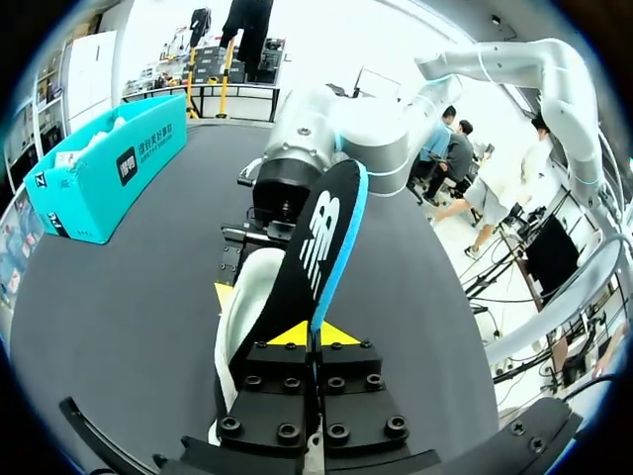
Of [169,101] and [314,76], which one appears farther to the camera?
[314,76]

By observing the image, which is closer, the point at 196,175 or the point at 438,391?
the point at 438,391

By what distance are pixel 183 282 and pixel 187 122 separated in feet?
2.353

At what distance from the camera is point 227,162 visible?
0.445 metres

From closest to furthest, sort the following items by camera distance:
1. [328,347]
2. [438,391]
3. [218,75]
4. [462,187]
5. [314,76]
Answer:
1. [328,347]
2. [438,391]
3. [218,75]
4. [314,76]
5. [462,187]

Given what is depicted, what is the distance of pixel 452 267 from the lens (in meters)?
0.394

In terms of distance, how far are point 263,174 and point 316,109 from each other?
16.2 centimetres

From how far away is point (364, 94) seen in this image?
2.198m

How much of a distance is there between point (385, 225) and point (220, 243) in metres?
0.323

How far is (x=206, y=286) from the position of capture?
24.0cm

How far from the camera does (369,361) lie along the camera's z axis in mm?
70

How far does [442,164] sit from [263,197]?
2394 millimetres

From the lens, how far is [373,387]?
6.2cm

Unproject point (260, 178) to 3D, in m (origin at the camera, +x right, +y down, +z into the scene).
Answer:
(-0.048, -0.057, 0.177)

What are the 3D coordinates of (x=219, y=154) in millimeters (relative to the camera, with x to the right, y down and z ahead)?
(-247, -226, 465)

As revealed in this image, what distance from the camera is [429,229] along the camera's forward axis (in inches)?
18.59

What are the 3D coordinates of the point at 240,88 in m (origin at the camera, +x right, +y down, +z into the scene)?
(-1.010, -2.104, 2.155)

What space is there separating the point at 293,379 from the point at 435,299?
34.0 cm

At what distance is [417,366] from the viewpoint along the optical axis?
0.750 feet

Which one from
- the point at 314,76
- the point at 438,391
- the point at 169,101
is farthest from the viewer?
the point at 314,76

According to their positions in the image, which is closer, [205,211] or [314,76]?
[205,211]

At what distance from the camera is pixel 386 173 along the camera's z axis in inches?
12.21

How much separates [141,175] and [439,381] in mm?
637
